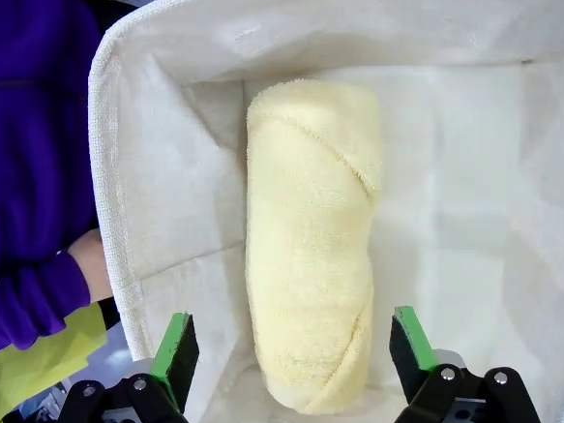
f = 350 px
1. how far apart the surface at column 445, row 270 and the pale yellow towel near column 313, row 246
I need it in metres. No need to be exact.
roughly 0.11 metres
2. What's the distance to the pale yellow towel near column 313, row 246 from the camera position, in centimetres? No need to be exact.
I'd estimate 19 centimetres.
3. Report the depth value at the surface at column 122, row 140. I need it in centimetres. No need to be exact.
The depth is 16 centimetres.
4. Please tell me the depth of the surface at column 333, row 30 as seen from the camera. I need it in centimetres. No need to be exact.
The surface at column 333, row 30 sits about 15 centimetres away.
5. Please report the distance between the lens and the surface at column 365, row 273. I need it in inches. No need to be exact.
Looks like 8 inches.
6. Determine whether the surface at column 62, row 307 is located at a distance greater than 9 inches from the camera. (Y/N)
Y
